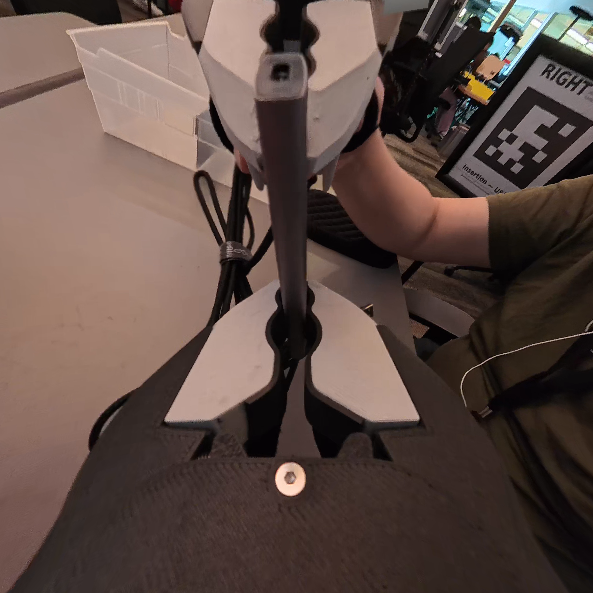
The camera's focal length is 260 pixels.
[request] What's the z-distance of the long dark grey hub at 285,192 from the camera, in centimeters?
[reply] 6.0
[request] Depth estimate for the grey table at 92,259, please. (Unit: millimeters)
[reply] 250
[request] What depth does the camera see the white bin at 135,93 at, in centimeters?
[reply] 31.7
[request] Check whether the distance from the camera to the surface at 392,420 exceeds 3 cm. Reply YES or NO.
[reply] YES.
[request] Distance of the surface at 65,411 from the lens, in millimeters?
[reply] 178
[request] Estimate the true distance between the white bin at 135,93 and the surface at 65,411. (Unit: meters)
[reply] 0.355
